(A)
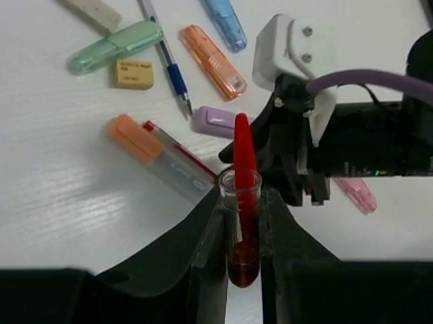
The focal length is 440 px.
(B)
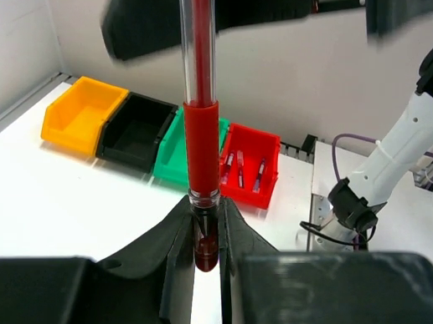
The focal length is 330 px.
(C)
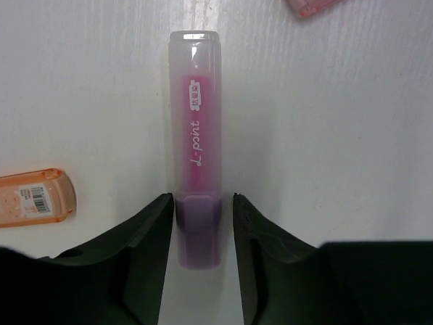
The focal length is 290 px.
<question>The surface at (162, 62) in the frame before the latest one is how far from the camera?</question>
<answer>I'd say 866 millimetres.</answer>
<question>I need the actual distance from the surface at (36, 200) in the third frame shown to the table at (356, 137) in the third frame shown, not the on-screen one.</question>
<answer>I get 162 millimetres.</answer>
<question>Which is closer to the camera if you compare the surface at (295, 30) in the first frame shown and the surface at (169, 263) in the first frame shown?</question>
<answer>The closer one is the surface at (169, 263) in the first frame shown.</answer>
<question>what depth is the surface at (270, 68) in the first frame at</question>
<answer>Its depth is about 233 millimetres.</answer>
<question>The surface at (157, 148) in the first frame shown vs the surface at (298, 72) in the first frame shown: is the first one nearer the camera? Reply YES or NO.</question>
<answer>NO</answer>
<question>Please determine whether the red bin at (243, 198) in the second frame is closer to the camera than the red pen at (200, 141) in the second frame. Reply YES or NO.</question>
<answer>NO</answer>
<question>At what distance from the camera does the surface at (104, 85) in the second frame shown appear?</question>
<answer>Close to 769 millimetres.</answer>
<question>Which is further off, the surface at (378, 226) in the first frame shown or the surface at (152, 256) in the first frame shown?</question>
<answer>I think the surface at (378, 226) in the first frame shown.</answer>
